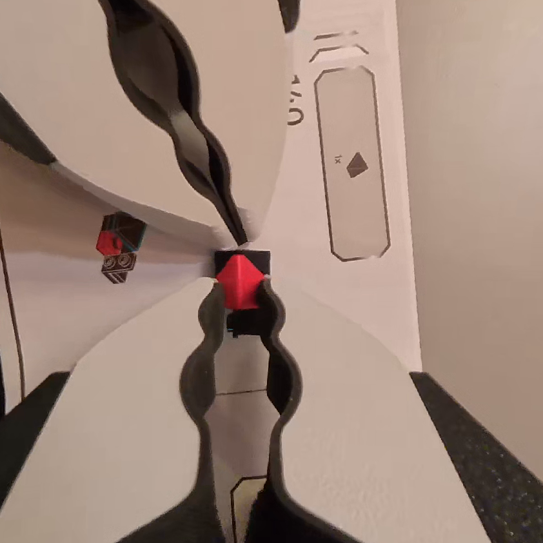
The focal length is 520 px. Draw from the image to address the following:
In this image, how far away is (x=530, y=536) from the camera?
6.6 cm

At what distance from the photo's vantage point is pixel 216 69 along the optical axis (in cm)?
11.5

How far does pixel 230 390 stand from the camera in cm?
15.5

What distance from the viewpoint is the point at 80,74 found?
10.6cm

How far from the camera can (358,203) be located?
0.520 feet

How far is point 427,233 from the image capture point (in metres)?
0.16
